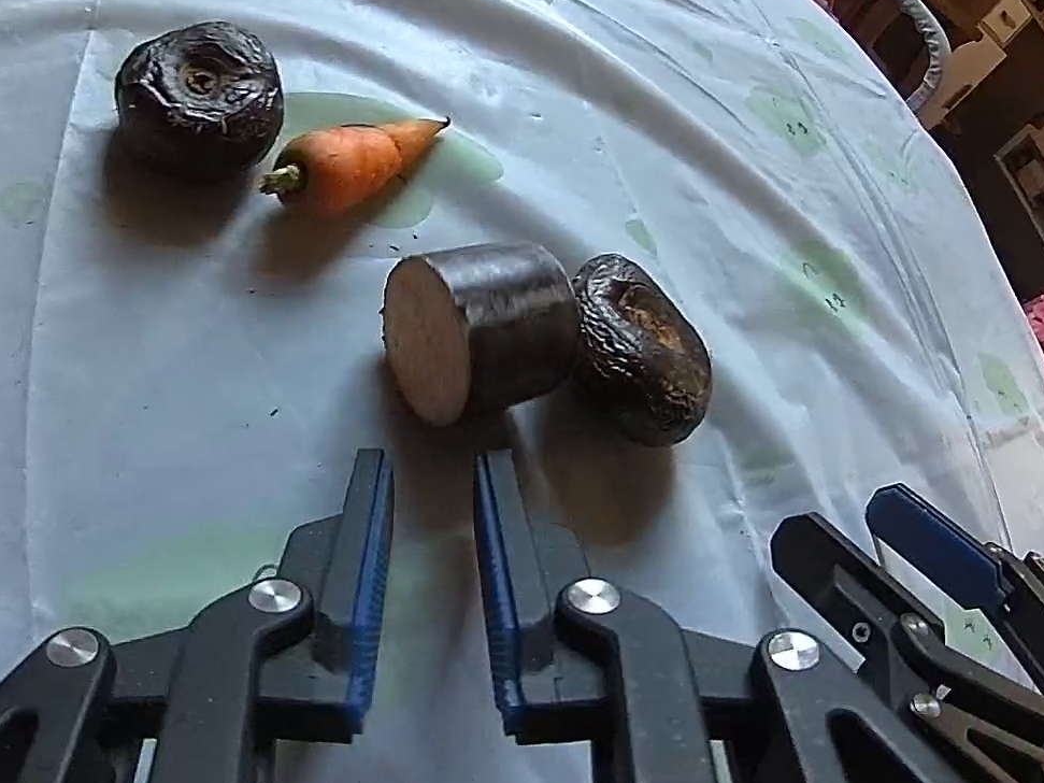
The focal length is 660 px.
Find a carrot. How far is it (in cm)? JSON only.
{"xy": [329, 170], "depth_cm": 14.6}
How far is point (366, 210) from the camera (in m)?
0.167
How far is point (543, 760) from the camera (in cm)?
10.7
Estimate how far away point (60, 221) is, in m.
0.133
